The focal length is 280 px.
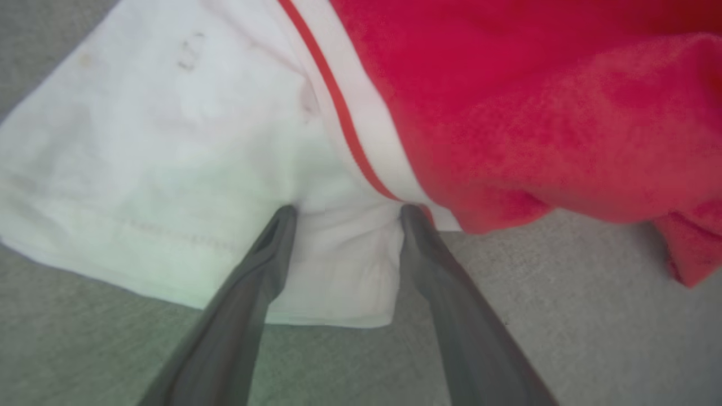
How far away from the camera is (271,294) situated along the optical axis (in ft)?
0.254

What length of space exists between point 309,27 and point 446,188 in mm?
65

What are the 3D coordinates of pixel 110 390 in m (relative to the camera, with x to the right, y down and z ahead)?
(-0.080, 0.062, 0.082)

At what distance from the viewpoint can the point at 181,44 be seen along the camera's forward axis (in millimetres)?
81

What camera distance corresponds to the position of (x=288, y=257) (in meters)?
0.085

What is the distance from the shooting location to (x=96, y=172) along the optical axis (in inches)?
3.08

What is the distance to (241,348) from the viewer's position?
6.1 cm

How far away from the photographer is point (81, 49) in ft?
0.249

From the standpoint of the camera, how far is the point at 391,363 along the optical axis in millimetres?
94

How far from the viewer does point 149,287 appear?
8.2 centimetres

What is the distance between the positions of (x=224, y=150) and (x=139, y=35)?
1.70 inches

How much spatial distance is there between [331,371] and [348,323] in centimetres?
1.7

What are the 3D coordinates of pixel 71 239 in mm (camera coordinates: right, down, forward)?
(-87, 14, 79)

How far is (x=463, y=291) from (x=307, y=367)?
5.9 centimetres

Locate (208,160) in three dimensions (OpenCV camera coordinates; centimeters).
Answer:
(-4.6, -1.0, 8.2)

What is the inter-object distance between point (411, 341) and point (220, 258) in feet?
0.226

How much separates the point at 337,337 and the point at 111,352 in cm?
7.1

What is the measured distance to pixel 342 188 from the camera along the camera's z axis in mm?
92
